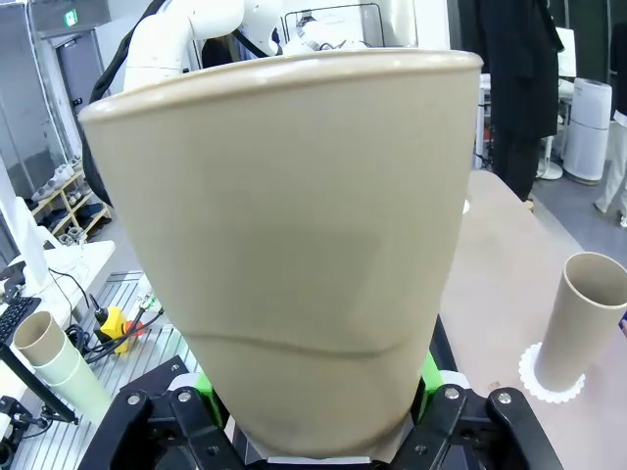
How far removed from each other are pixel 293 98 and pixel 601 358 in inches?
20.40

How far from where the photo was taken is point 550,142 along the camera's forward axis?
2.25m

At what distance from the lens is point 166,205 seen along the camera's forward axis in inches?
2.22

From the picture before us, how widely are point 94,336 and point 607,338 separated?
3.021 feet

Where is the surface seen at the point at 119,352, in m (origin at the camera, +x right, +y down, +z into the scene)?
(-0.439, 0.244, 0.690)

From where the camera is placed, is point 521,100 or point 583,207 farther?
point 583,207

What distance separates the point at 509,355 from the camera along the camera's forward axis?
1.303 feet

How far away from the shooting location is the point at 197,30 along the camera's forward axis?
54.8 cm

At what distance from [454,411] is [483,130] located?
2.98 m

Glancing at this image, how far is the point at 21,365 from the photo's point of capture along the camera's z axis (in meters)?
0.38

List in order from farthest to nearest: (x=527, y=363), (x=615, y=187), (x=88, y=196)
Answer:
(x=88, y=196)
(x=615, y=187)
(x=527, y=363)

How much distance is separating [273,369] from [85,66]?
16.723 ft

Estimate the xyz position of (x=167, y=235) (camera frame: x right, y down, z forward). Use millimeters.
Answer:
(-27, -2, 61)

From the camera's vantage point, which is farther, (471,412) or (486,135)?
(486,135)

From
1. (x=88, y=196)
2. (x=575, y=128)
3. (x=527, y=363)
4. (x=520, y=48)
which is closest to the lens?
(x=527, y=363)

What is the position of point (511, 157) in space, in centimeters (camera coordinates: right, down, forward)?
(121.2, -53.6, 193.2)

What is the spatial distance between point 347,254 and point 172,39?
0.64m

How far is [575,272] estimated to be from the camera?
309mm

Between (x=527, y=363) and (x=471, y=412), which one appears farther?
(x=527, y=363)

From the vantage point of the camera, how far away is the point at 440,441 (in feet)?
0.25

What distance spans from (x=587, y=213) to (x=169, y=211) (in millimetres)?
2710

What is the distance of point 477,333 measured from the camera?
1.443 feet

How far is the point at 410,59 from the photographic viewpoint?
48 mm
